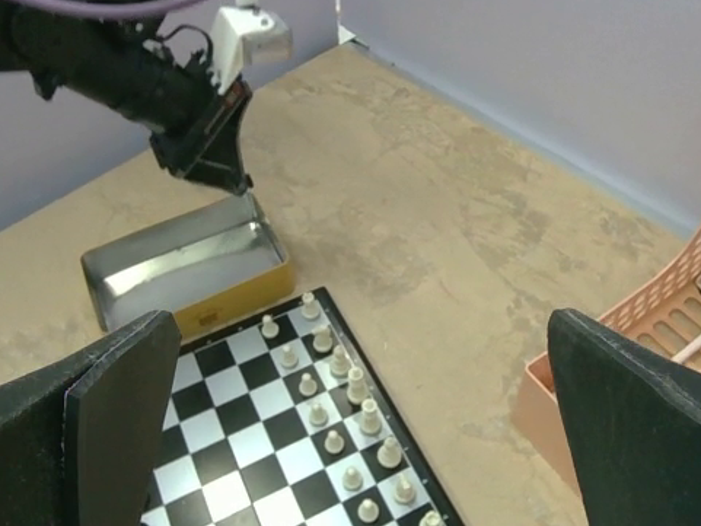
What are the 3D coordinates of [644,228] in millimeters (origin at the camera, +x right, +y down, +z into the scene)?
(324, -38, 686)

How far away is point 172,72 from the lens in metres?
0.495

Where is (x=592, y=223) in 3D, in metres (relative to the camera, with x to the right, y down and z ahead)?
(0.269, -0.044, 0.694)

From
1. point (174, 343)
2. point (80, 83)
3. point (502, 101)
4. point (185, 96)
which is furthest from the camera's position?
point (502, 101)

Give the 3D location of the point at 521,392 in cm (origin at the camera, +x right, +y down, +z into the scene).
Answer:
(14.0, 10.6, 51.6)

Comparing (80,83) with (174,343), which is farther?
(80,83)

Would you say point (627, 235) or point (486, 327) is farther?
point (627, 235)

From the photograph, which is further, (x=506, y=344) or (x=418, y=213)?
(x=418, y=213)

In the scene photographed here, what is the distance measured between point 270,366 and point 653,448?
20.08 inches

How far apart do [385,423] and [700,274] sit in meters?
0.357

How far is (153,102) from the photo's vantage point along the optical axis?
1.604 ft

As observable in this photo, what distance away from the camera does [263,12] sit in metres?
0.502

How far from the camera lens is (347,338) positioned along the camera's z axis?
601 mm

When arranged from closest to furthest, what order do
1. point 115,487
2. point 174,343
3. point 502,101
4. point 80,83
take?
1. point 115,487
2. point 174,343
3. point 80,83
4. point 502,101

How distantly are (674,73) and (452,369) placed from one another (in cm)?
36.1

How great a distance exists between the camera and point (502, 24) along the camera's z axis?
732 millimetres

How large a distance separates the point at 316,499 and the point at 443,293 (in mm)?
242

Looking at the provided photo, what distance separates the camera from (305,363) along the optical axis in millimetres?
586

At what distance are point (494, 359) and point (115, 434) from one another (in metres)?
0.517

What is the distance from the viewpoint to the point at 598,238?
2.237 feet

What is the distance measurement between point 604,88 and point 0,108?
2.155 feet

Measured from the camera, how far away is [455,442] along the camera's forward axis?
1.796 feet

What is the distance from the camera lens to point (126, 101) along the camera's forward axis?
0.480 metres
